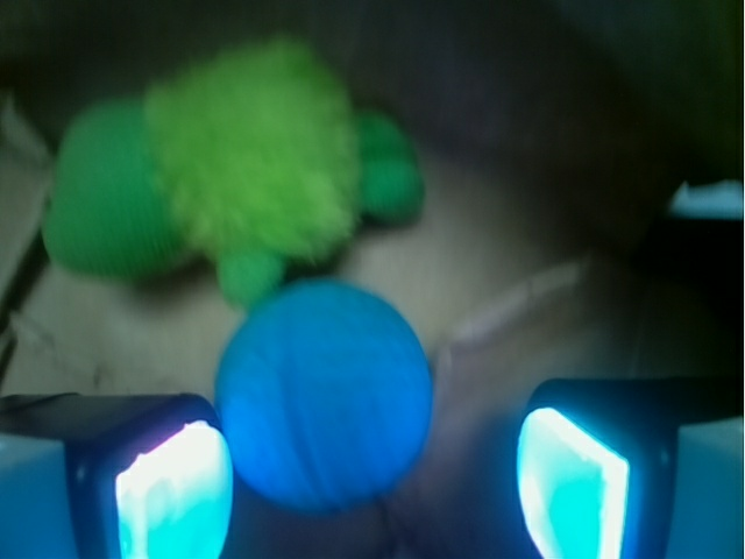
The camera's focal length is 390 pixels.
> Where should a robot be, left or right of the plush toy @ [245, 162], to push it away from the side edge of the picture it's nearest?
left
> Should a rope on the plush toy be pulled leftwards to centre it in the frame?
no
